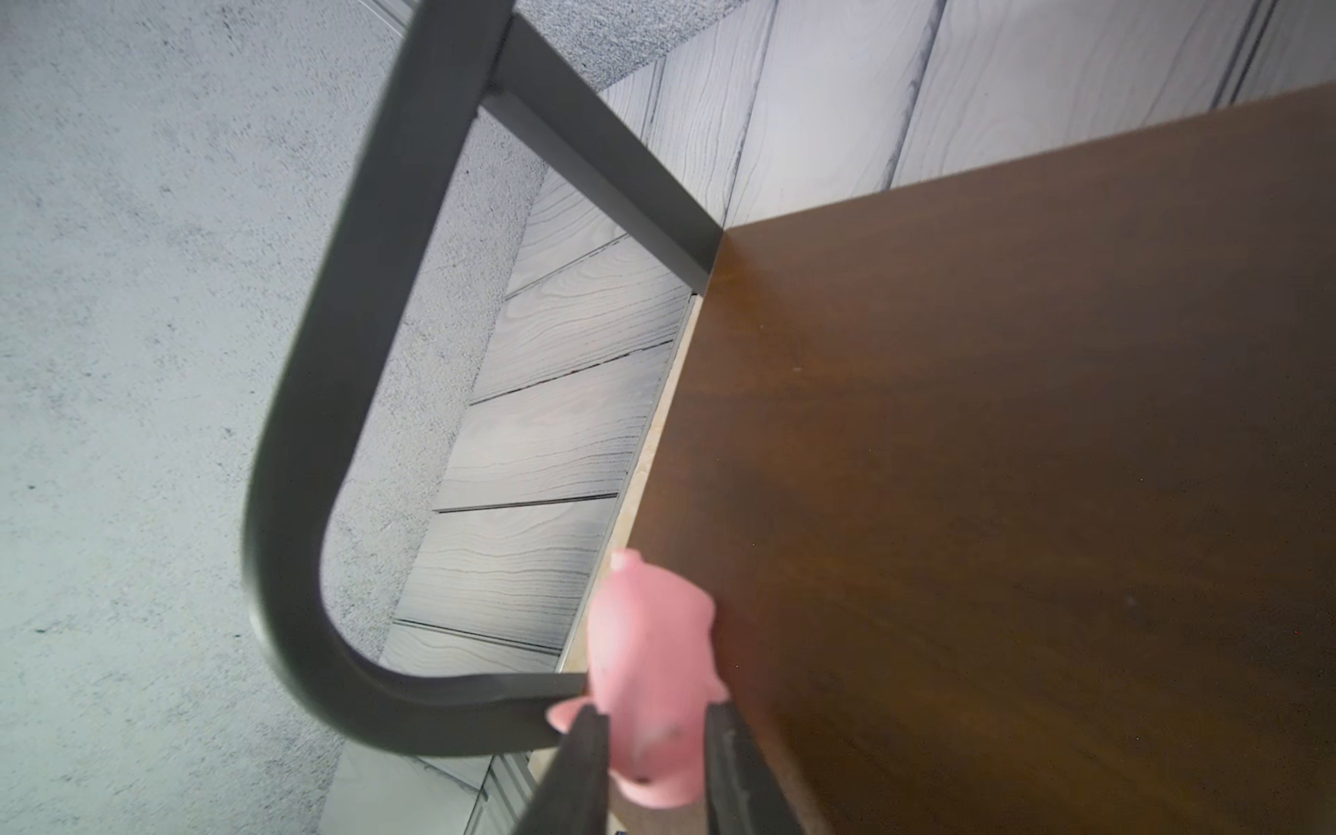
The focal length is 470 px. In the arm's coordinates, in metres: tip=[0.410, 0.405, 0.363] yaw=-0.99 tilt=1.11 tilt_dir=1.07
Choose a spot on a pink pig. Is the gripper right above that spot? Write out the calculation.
Pink pig: at (656, 682)
Going straight down, the gripper lands at: (684, 708)
Error right in the picture ≈ -0.006 m
Error up in the picture ≈ 0.004 m
Picture right, in the arm's axes = (cos(yaw), sin(yaw)) = (cos(-0.99), sin(-0.99)) = (0.549, -0.836)
Picture up, in the arm's axes = (-sin(yaw), cos(yaw)) = (0.836, 0.549)
Move = error right · picture right + error up · picture up = -0.006 · (0.549, -0.836) + 0.004 · (0.836, 0.549) = (0.000, 0.007) m
Target = tip + move = (0.410, 0.405) + (0.000, 0.007) = (0.410, 0.412) m
Distance to move = √(0.000² + 0.007²) = 0.007 m
Lined up (within 0.02 m)? 0.007 < 0.02, so yes
